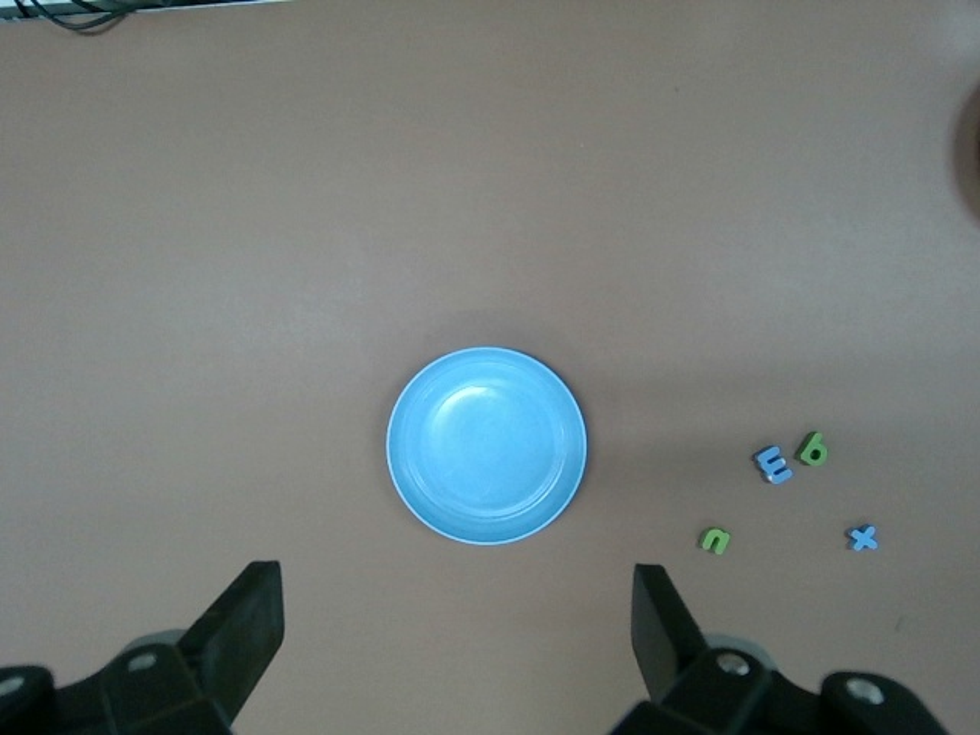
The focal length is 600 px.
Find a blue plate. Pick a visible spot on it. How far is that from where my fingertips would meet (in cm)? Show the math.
Where the fingertips would meet: at (457, 598), depth ≈ 16.4 cm
Blue plate: at (487, 427), depth ≈ 61.1 cm
Ahead = object depth − fingertip depth = 61.1 − 16.4 = 44.7 cm
Right of the fingertips ≈ 0.3 cm
Down from the fingertips ≈ -0.7 cm
Total distance = √(ahead² + right² + down²) = √(44.7² + 0.3² + (-0.7)²) = 44.7 cm
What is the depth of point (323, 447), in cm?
62.0
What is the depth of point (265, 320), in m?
0.614
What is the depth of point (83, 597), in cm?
63.3
